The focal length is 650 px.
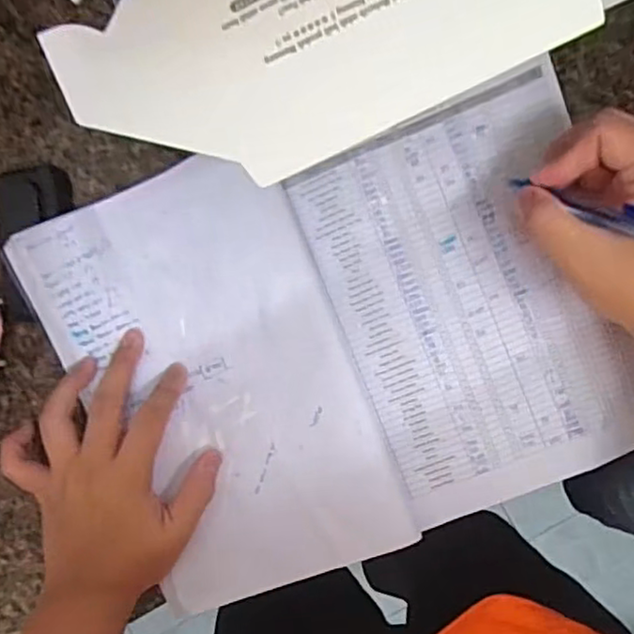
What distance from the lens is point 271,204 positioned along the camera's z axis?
0.44 meters

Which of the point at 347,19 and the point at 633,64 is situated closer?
the point at 347,19

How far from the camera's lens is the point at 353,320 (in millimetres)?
451

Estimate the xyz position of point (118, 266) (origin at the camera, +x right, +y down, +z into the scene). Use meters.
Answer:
(-0.138, -0.034, 0.457)

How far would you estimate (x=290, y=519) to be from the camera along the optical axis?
1.473 feet

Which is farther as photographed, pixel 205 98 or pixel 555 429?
pixel 555 429

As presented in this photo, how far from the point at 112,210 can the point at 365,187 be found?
0.17 meters

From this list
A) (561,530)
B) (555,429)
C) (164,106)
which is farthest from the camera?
(561,530)

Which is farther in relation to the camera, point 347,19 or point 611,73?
point 611,73

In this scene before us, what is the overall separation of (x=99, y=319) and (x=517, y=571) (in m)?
0.80

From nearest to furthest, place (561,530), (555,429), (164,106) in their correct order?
1. (164,106)
2. (555,429)
3. (561,530)

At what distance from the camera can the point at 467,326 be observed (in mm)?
449

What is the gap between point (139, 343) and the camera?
0.47m

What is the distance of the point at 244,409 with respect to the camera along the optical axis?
45.4cm

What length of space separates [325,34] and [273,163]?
62 millimetres

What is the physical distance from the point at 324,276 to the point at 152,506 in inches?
7.74

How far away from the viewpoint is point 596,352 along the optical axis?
1.462 ft

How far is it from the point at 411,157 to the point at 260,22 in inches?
6.86

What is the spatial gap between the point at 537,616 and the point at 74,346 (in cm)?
37.6

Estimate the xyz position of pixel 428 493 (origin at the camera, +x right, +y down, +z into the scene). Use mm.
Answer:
(78, 123, 445)

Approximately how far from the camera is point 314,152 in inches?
11.90

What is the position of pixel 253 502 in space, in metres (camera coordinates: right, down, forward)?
(-0.045, 0.132, 0.451)

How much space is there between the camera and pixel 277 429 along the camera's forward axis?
0.45 meters
